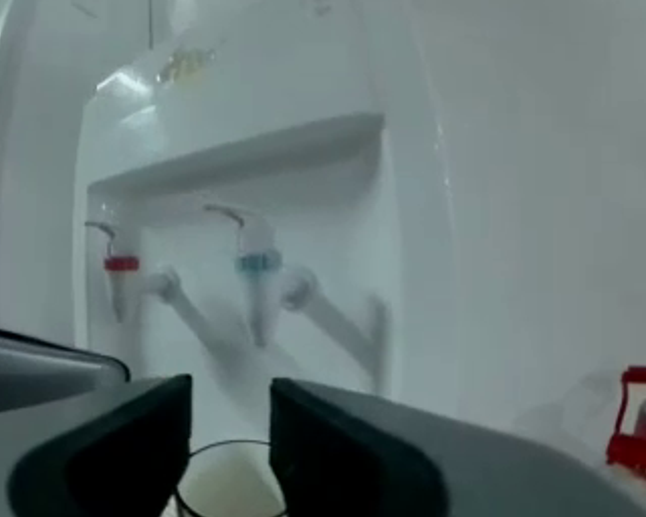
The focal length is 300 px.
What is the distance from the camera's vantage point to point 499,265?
152mm

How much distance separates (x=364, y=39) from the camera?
138mm

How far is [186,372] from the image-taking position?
213 mm

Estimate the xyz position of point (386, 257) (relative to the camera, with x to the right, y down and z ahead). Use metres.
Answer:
(0.034, 0.000, 0.170)

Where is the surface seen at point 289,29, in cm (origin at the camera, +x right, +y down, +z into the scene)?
(-1.2, -13.1, 14.7)

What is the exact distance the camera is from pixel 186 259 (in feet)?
0.69

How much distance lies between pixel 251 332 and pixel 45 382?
12.7 cm

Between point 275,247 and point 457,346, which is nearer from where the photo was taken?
point 457,346

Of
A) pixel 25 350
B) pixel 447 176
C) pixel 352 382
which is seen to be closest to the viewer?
pixel 25 350

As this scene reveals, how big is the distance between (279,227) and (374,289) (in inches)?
2.71

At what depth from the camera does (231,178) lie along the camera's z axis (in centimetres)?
19.8

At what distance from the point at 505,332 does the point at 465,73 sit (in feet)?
0.45

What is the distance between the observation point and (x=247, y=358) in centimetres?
20.1

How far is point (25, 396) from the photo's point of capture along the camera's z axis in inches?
3.27

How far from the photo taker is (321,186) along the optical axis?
0.18 m

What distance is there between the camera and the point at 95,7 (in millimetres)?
535

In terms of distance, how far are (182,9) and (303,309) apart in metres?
0.33

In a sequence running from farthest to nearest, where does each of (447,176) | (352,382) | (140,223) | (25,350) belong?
(140,223) → (352,382) → (447,176) → (25,350)

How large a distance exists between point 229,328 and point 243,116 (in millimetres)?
140

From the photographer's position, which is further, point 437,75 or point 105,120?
point 105,120

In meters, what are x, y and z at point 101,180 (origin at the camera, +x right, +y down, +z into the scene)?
(-0.171, -0.060, 0.192)

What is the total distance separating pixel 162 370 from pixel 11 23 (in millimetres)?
847

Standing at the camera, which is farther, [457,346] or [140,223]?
[140,223]
